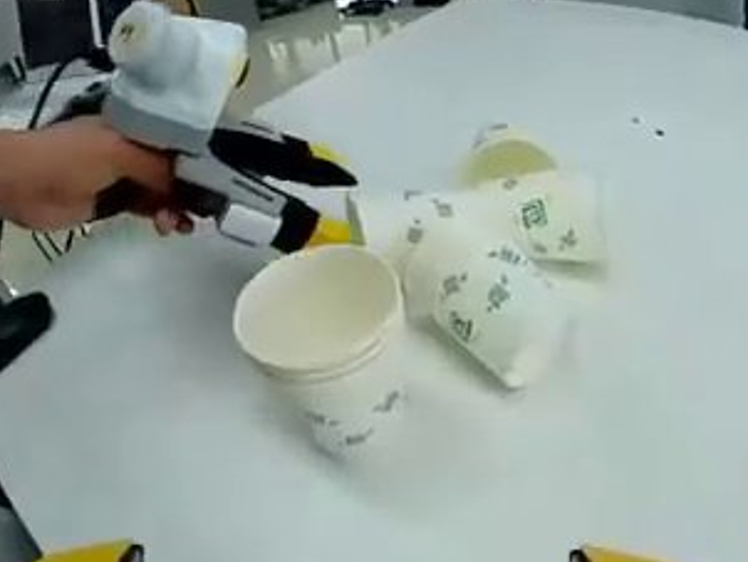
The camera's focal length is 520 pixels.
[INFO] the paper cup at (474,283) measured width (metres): 0.060
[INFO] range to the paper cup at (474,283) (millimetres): 265
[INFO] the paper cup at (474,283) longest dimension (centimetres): 9.5
